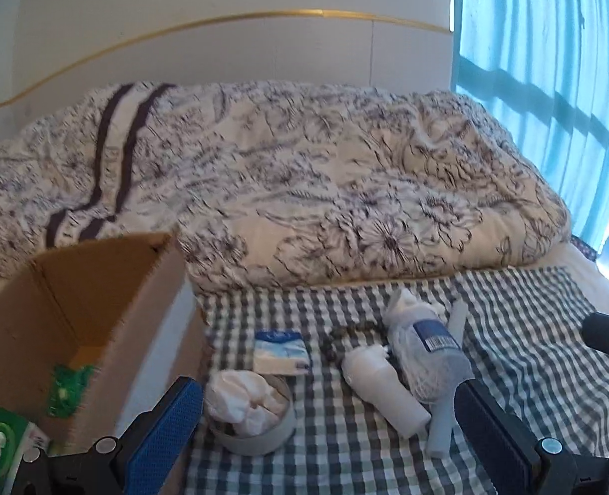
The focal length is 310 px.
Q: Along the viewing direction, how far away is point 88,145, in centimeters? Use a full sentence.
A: Seen from the camera, point 88,145 lies at a depth of 60.2 cm.
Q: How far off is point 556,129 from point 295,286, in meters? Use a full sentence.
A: The 3D distance between point 295,286 and point 556,129 comes to 1.650 m.
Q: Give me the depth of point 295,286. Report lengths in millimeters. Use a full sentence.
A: The distance between the lens and point 295,286 is 423 mm.
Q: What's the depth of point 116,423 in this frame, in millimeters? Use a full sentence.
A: The range from the camera to point 116,423 is 124 mm.
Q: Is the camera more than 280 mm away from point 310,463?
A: No.
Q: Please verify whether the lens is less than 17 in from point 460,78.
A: No.
